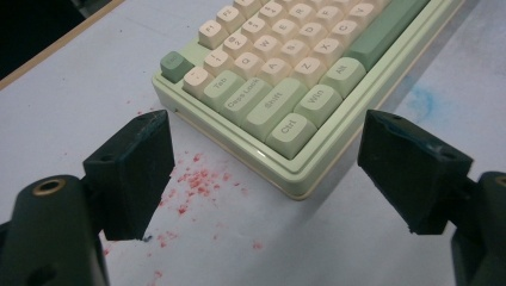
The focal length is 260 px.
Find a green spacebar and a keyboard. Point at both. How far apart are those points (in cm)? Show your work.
Green spacebar: pixel (376, 38), depth ≈ 15.0 cm
Keyboard: pixel (290, 63), depth ≈ 16.1 cm
Difference across the image ≈ 5.0 cm
Depth difference = 16.1 − 15.0 = 1.1 cm
Distance = √(difference across the image² + depth difference²) = √(5.0² + 1.1²) = 5.1 cm
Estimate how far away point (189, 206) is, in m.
0.157
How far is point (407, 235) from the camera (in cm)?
11.7
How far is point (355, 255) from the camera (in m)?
0.118
